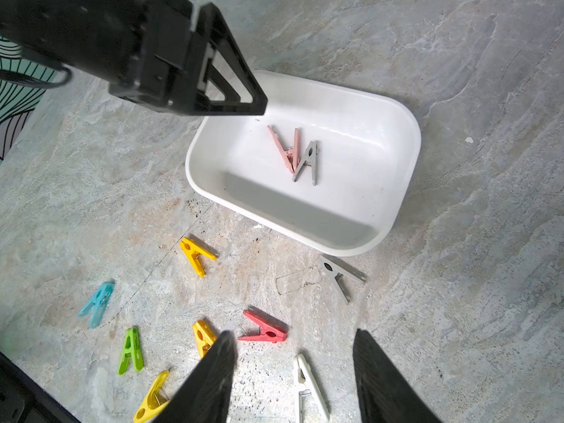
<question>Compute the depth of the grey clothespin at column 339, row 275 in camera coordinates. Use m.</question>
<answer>That's 0.265 m.</answer>
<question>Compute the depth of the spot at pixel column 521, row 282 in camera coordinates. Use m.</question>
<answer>That's 0.229 m.</answer>
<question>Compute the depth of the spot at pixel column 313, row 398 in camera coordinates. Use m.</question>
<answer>That's 0.246 m.</answer>
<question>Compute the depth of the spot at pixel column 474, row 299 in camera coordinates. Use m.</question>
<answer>That's 0.235 m.</answer>
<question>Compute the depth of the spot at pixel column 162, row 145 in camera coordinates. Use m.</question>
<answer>That's 0.386 m.</answer>
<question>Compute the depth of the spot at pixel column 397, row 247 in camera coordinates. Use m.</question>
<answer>That's 0.264 m.</answer>
